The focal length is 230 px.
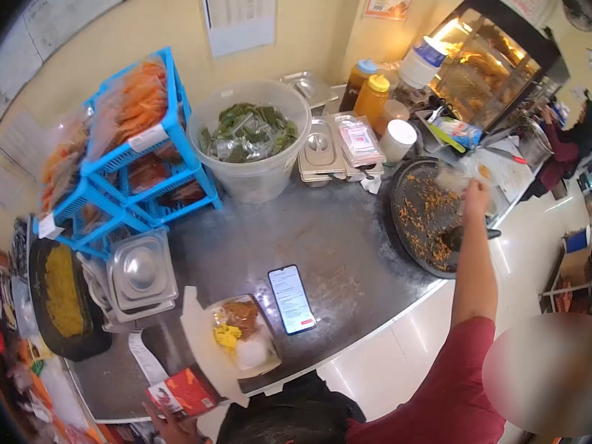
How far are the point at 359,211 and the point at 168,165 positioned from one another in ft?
1.69

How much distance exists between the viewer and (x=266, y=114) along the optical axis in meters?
0.53

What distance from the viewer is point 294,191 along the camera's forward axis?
650 mm

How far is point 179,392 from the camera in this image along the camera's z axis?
1.258 feet

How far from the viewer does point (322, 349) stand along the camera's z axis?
1.668ft

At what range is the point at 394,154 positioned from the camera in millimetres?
604

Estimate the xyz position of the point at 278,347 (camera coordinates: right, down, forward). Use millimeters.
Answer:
(-44, 293, 488)

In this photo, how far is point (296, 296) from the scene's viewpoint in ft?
1.79

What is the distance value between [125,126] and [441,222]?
2.621ft

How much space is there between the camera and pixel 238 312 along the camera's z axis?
50.4 cm

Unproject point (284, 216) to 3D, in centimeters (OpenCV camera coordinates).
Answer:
(-3.1, -1.4, 62.0)

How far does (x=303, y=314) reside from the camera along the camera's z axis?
530 mm

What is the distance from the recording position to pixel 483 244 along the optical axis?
1.119 ft

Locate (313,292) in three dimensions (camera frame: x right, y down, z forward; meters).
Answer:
(0.041, 0.175, 0.556)
